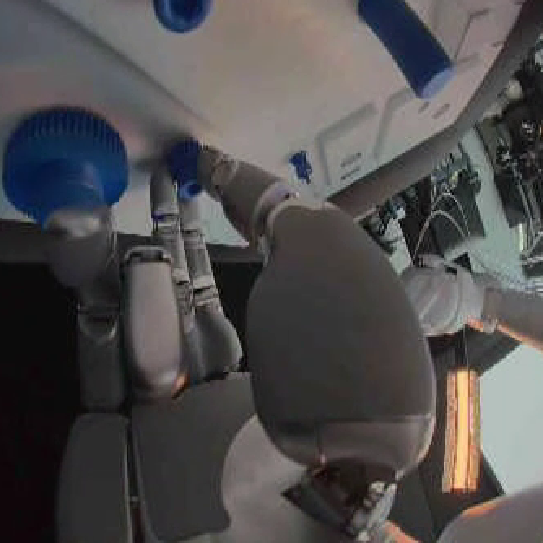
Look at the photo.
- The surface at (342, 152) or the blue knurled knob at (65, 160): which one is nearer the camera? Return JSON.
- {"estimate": "blue knurled knob at (65, 160)"}
